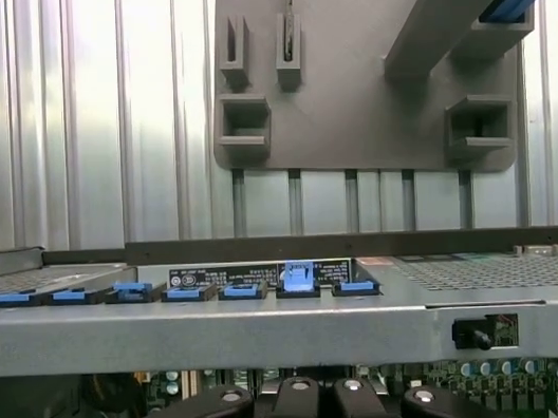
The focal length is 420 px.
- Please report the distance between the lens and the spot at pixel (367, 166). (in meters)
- The camera is 0.29 m from the spot at pixel (367, 166).
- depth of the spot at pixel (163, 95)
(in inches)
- 12 in from the camera.
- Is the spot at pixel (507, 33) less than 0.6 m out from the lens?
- yes
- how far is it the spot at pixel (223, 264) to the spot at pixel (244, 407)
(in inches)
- About 7 in.
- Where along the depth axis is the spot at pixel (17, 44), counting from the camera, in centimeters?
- Roughly 30 cm.
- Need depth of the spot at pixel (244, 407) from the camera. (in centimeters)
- It's about 10 cm away.
